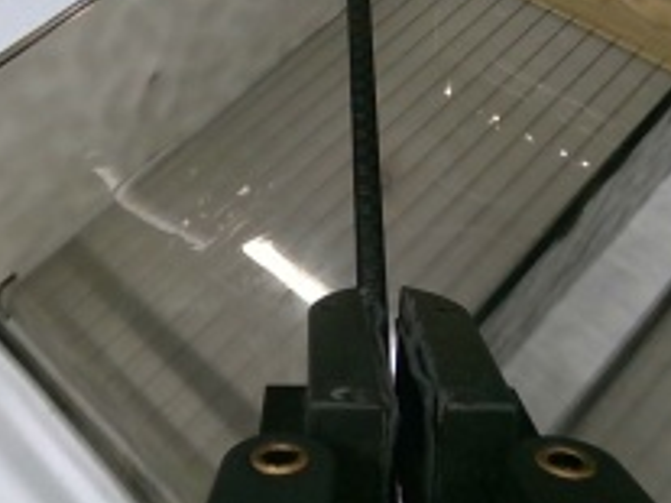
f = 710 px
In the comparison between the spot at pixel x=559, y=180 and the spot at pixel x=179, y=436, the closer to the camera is the spot at pixel x=179, y=436.
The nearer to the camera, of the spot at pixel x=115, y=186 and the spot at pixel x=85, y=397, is the spot at pixel x=85, y=397.
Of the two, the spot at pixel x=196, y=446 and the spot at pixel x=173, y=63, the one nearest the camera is the spot at pixel x=196, y=446.
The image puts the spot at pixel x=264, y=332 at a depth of 23 centimeters.
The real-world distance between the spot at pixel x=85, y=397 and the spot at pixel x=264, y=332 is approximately 6 centimeters.
